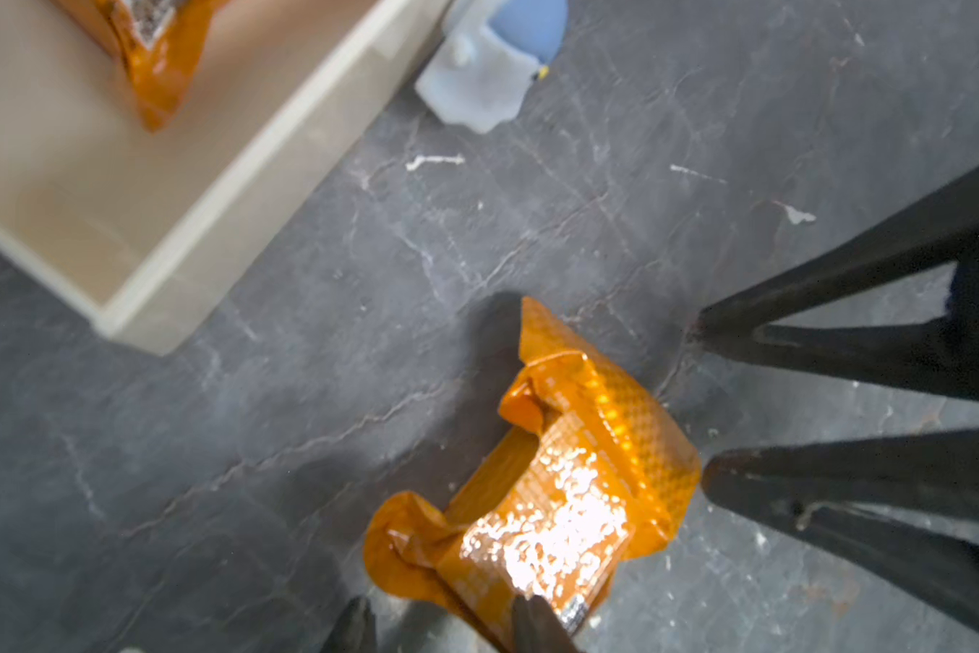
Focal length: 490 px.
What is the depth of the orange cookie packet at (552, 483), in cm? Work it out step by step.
Actual size ≈ 6.1 cm
Endpoints: (460, 617), (628, 375)
Apparent size = √((628 - 460)² + (617 - 375)²) = 295 px
Distance = focal length · actual size / apparent size = 490 · 6.1 / 295 = 10.1 cm
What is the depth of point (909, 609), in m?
0.173
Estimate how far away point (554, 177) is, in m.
0.131
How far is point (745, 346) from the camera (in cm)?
13.9
